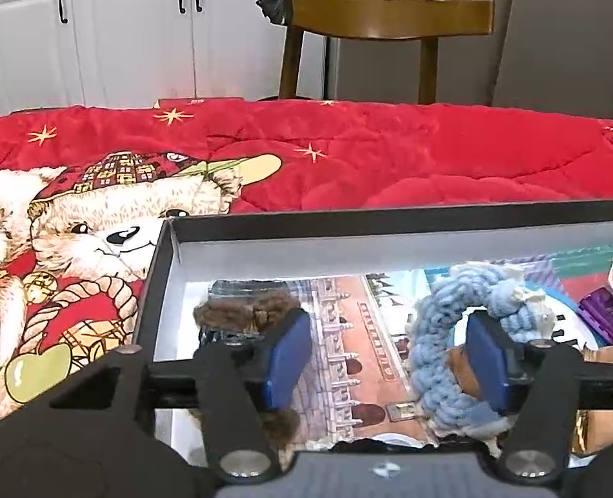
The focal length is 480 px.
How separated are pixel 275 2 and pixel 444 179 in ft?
2.32

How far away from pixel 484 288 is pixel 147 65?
5.370ft

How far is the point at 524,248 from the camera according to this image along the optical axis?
0.24 meters

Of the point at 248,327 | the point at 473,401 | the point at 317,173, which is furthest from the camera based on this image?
the point at 317,173

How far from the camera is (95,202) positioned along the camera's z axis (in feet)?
0.97

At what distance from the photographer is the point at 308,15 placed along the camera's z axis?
85.9 centimetres

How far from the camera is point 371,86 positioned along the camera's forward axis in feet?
4.09

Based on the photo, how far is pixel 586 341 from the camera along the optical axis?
0.20m

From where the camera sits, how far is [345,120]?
1.252 ft

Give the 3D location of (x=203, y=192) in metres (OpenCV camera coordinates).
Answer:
(-0.067, -0.035, 0.308)

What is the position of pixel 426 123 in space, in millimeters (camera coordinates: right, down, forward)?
(97, -103, 380)

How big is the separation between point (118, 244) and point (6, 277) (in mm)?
74

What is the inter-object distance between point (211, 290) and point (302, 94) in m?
1.45

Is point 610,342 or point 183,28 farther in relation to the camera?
point 183,28

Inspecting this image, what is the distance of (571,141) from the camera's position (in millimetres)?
374

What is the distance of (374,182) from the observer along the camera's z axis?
31.7cm

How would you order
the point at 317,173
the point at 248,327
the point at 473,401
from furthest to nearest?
1. the point at 317,173
2. the point at 248,327
3. the point at 473,401

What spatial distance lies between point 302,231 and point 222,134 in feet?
0.57

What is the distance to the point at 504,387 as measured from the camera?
0.317 ft

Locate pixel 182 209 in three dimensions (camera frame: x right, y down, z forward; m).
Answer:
(-0.077, -0.023, 0.293)

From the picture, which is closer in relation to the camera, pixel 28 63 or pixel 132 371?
pixel 132 371

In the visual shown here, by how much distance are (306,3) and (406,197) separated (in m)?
0.71

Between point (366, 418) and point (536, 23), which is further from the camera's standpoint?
point (536, 23)
